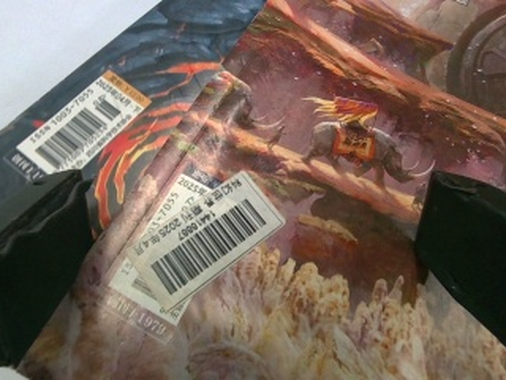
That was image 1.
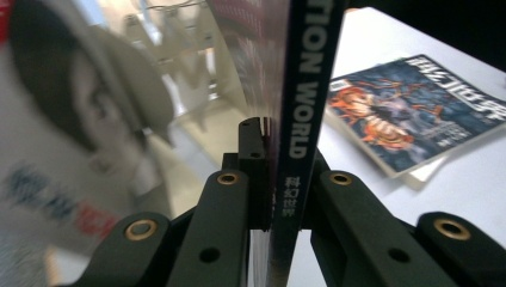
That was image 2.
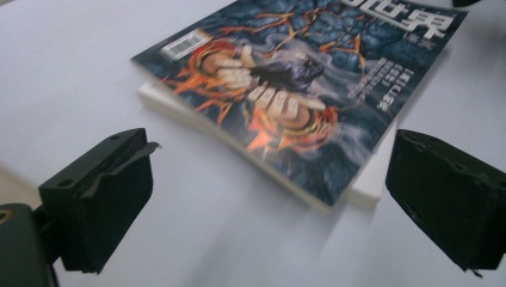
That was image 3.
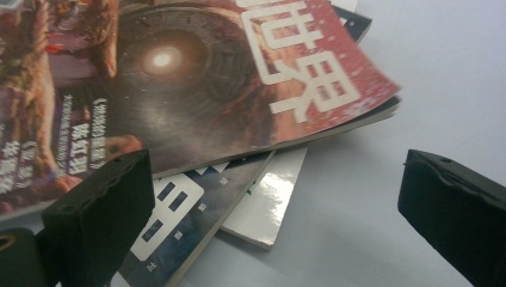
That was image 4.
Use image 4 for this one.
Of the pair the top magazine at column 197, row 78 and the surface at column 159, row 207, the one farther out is the top magazine at column 197, row 78.
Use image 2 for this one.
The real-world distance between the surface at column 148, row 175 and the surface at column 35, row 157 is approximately 134 millimetres.
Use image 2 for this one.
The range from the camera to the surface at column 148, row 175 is 251 millimetres.
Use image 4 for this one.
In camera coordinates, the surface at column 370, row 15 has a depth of 194 millimetres.
